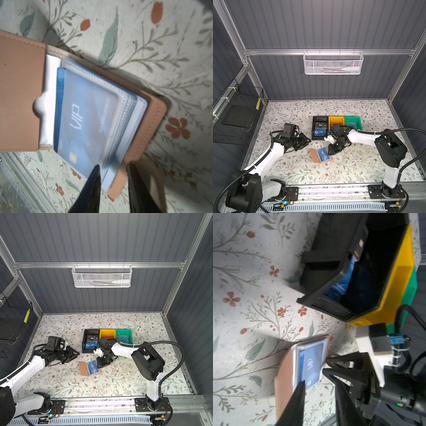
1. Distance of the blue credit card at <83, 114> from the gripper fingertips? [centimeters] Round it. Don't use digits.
Five centimetres
